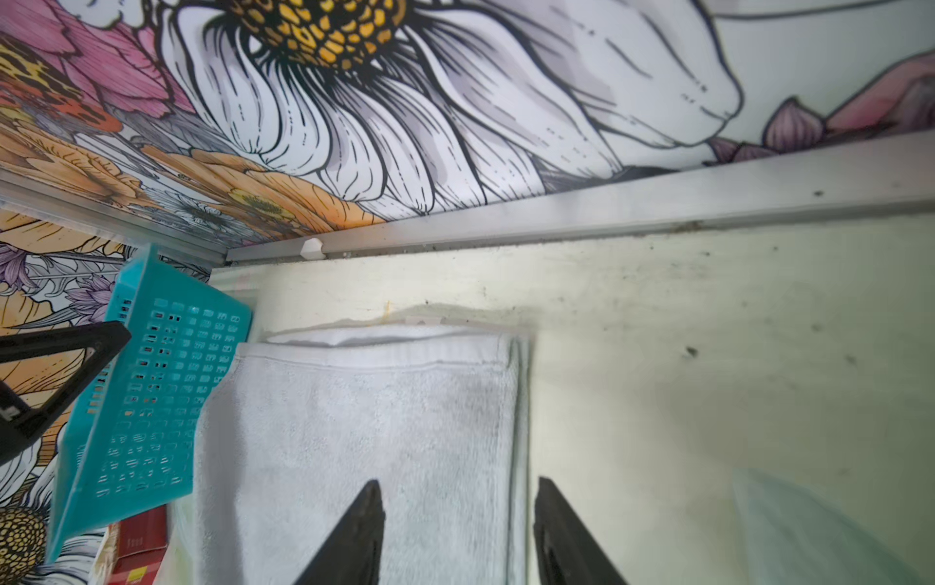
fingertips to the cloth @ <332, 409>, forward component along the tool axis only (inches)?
4.7 inches
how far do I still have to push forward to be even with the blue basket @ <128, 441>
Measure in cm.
14.7 centimetres
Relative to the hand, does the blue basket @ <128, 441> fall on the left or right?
Left
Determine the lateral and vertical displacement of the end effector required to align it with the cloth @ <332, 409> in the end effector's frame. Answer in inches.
3.5 inches left, 3.1 inches down
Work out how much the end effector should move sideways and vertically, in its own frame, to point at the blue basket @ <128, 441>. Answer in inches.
11.2 inches left, 5.3 inches down
